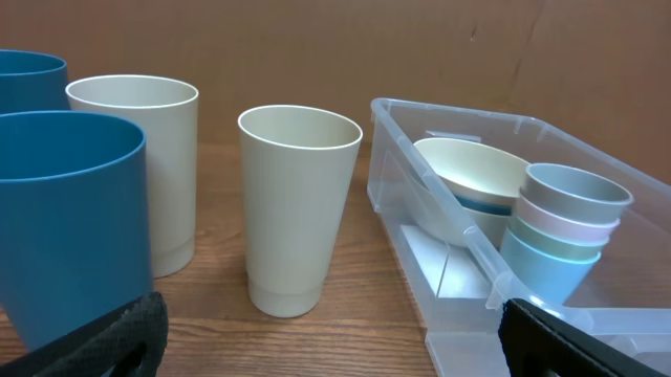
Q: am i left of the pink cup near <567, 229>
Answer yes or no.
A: yes
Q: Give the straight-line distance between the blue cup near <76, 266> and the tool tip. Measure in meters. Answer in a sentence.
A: The separation between the fingertips and the blue cup near <76, 266> measures 0.157 m.
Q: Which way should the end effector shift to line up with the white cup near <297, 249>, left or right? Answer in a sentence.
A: To grasp the white cup near <297, 249>, the jaws have to slide left.
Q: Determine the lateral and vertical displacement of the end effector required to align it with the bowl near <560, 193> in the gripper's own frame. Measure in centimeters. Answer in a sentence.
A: To line the gripper up with the bowl near <560, 193> in its own frame, it should move 17.4 cm right and 4.6 cm down.
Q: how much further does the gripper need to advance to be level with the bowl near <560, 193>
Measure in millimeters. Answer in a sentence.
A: Along where the gripper points, the separation between its tips and the bowl near <560, 193> is 165 mm.
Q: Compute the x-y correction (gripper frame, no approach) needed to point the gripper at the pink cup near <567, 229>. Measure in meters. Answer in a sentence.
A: The sideways and vertical offset from the gripper's axis to the pink cup near <567, 229> is 0.181 m right and 0.072 m down.
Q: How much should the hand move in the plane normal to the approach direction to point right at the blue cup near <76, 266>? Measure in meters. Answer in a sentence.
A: The sideways and vertical offset from the gripper's axis to the blue cup near <76, 266> is 0.135 m left and 0.041 m down.
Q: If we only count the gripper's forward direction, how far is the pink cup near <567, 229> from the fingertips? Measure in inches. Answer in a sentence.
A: The axial distance from the jaws to the pink cup near <567, 229> is 6.0 in.
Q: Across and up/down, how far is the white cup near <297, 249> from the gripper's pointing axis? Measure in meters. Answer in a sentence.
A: The sideways and vertical offset from the gripper's axis to the white cup near <297, 249> is 0.029 m left and 0.081 m down.
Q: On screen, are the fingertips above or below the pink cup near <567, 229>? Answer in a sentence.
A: In the picture, the fingertips are below the pink cup near <567, 229>.
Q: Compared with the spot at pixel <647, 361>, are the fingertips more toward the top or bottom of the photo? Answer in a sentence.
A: The fingertips are closer to the top edge than the spot at pixel <647, 361>.
